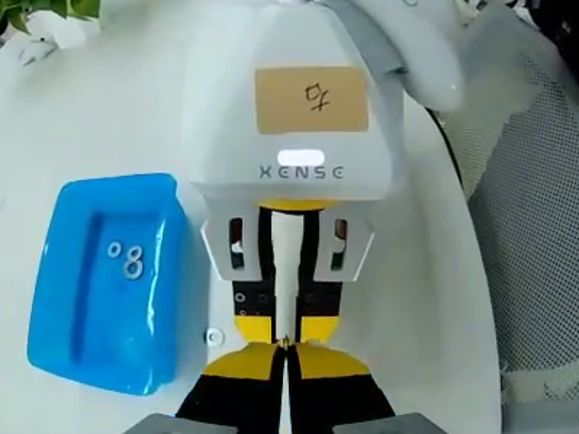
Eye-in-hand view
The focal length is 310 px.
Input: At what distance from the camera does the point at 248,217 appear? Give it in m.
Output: Close to 0.144 m.
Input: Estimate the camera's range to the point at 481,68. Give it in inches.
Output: 11.1 in or so.
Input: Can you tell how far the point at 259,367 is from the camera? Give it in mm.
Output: Roughly 89 mm from the viewpoint.
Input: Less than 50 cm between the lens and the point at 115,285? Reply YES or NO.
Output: YES.
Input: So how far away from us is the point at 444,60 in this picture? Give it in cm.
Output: Around 6.3 cm.
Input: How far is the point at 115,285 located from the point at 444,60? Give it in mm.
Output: About 278 mm.
